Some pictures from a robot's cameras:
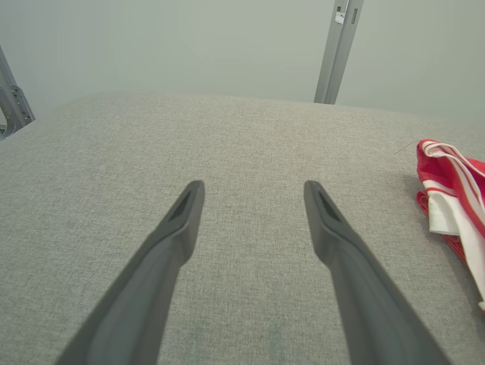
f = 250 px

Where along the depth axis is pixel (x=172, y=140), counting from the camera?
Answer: 31.0 centimetres
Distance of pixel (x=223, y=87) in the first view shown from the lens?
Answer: 75.8 centimetres
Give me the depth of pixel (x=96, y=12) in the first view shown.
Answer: 65.6 centimetres
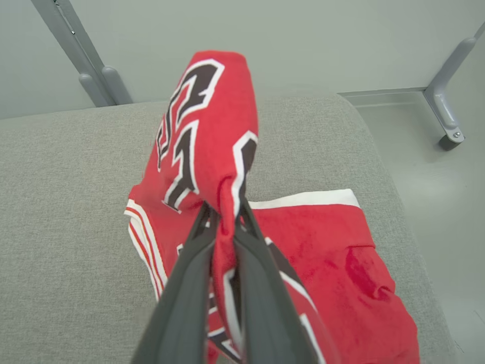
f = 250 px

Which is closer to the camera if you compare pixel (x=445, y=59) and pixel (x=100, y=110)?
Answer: Pixel (x=100, y=110)
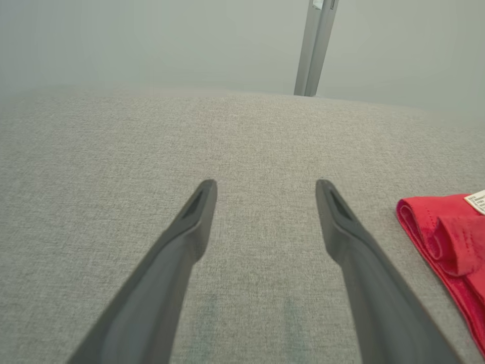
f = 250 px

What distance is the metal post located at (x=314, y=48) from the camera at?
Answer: 63.6 centimetres
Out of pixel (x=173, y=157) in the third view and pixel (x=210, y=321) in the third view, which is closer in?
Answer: Pixel (x=210, y=321) in the third view
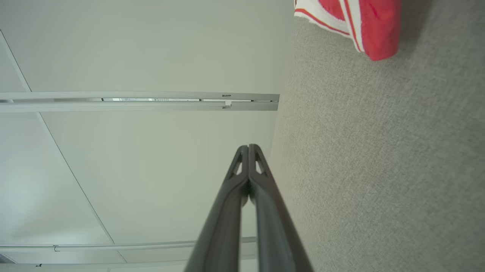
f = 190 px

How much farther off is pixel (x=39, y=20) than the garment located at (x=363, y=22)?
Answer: 44.8 centimetres
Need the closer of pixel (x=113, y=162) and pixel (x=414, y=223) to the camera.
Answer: Pixel (x=414, y=223)
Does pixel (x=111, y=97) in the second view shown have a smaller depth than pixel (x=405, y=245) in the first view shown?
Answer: No
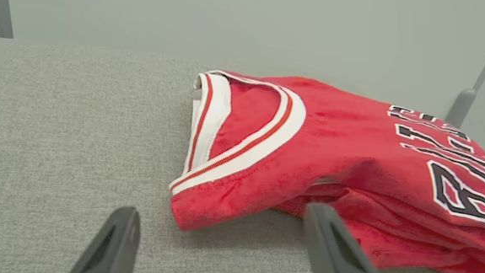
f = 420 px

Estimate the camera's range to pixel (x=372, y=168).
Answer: 22.1 centimetres
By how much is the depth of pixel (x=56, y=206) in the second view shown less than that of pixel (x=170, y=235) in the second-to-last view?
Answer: 90.6 centimetres
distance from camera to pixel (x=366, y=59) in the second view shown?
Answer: 70.3 centimetres
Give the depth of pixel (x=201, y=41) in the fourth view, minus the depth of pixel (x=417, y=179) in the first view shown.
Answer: 39.6 centimetres
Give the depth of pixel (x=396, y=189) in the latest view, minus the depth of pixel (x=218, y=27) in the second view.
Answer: -35.2 centimetres
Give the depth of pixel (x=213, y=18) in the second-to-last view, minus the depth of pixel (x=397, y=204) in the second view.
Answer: 30.7 centimetres
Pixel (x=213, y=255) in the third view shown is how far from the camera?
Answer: 17.4 centimetres
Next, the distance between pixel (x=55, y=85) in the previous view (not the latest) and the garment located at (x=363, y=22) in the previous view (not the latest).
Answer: 97.8 centimetres
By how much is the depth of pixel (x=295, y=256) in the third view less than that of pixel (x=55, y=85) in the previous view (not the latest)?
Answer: 51.0 centimetres
